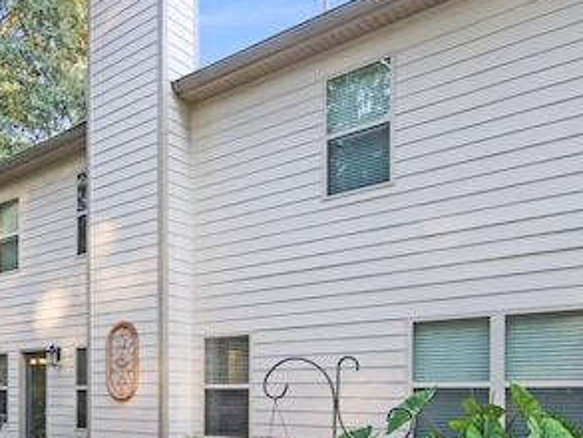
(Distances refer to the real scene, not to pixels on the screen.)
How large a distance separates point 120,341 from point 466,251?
14.2ft

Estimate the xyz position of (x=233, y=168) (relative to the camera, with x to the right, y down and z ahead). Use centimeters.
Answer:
(-74, -61, 801)

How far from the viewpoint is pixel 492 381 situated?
6022mm

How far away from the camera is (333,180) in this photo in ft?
23.9

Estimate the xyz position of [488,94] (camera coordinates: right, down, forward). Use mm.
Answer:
(1743, -1109, 6502)

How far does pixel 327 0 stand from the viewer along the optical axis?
863 cm

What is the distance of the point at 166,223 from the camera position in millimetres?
7854

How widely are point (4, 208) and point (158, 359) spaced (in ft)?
16.1

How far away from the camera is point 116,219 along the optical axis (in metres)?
8.36

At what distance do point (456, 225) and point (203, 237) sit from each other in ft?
10.2

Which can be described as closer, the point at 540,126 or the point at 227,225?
the point at 540,126

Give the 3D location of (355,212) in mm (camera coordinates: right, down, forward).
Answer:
(629, -53, 7034)

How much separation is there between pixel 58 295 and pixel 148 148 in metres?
2.97

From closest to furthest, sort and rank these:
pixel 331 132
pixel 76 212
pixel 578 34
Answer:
pixel 578 34 < pixel 331 132 < pixel 76 212

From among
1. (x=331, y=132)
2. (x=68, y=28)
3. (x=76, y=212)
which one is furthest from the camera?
(x=68, y=28)

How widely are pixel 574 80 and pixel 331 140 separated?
229 cm

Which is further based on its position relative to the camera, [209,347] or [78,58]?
[78,58]

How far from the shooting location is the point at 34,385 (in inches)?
376

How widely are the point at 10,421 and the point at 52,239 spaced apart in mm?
3087

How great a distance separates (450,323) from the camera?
6.39 metres

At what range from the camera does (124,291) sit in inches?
320

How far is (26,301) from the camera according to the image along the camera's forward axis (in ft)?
32.2

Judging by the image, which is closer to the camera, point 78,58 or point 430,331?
point 430,331
